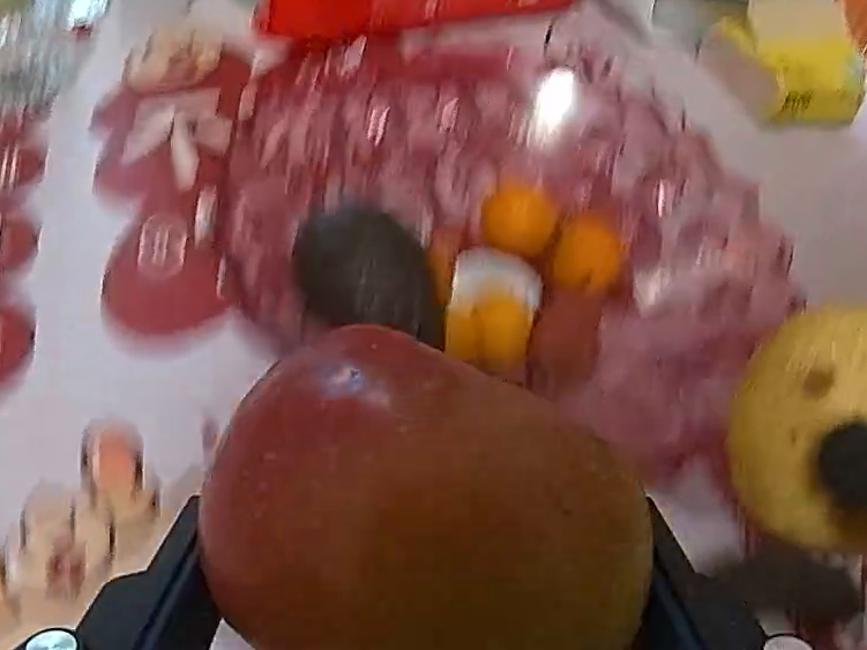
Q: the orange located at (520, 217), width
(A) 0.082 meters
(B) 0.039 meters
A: B
